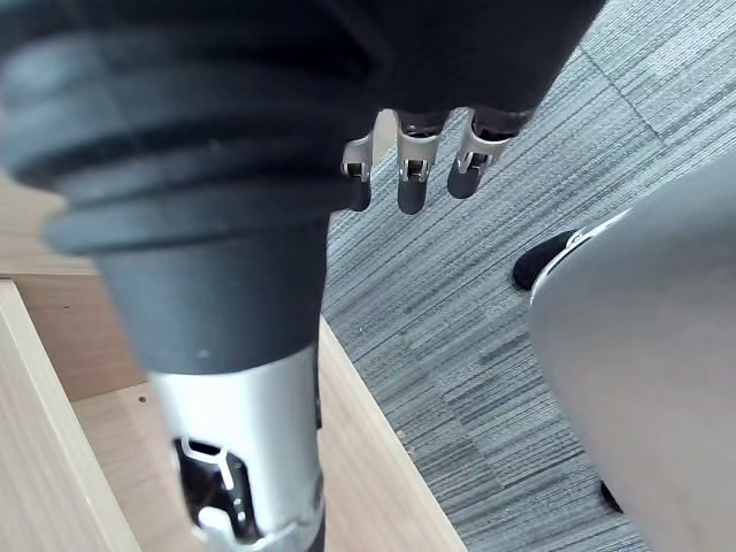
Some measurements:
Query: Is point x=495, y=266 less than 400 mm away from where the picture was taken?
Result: No
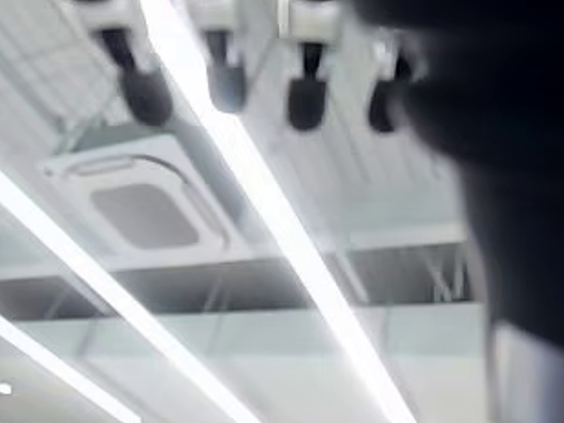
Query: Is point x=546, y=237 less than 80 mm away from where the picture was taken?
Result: Yes
